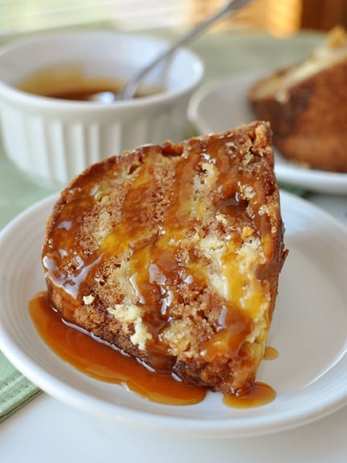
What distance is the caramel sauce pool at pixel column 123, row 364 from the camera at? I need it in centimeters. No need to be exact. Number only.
35
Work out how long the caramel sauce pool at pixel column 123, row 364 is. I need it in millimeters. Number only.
90
